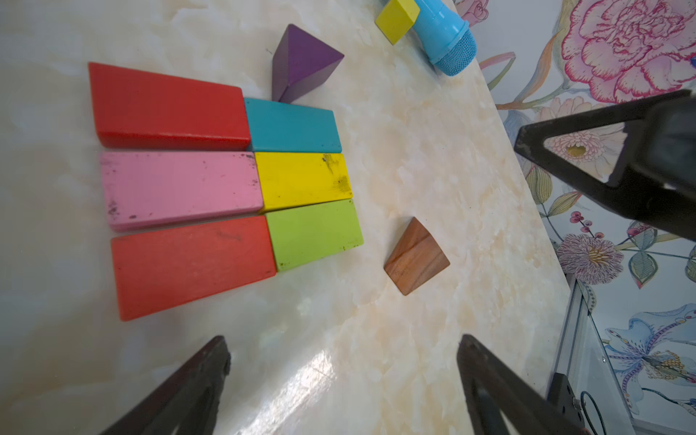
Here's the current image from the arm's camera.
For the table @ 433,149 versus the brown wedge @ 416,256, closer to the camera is the brown wedge.
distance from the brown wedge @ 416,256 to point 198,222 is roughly 5.5in
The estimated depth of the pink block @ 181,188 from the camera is 4.2in.
